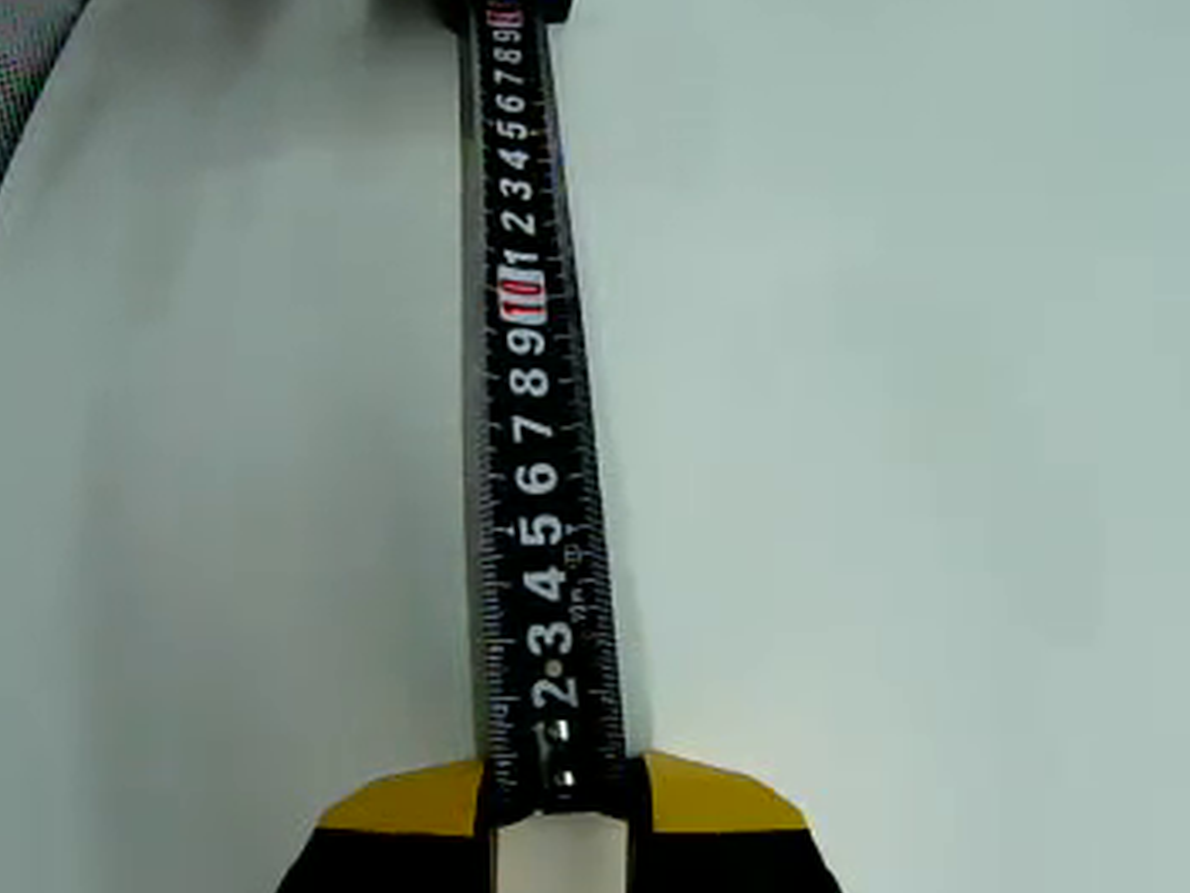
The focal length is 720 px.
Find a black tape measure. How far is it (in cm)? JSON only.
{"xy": [545, 634], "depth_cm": 11.5}
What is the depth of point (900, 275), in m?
0.158
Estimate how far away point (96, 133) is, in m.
0.189
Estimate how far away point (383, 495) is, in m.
0.144
